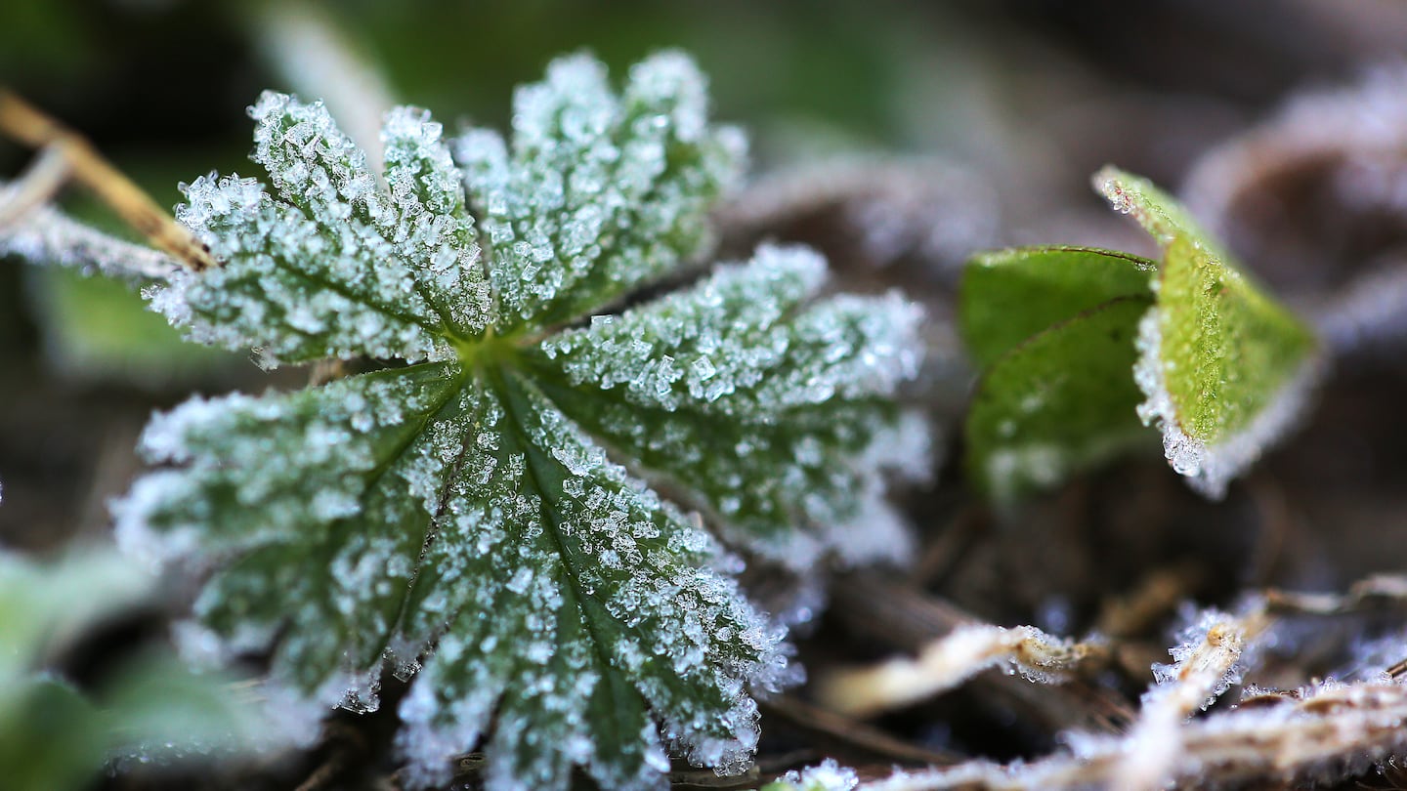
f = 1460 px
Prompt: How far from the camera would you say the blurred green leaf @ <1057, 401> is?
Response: around 2.6 inches

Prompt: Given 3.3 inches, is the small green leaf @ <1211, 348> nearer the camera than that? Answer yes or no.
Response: yes

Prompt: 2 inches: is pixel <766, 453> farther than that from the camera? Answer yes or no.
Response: yes

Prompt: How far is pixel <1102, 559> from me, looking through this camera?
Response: around 2.8 inches

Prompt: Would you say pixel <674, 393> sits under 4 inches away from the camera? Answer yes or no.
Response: yes

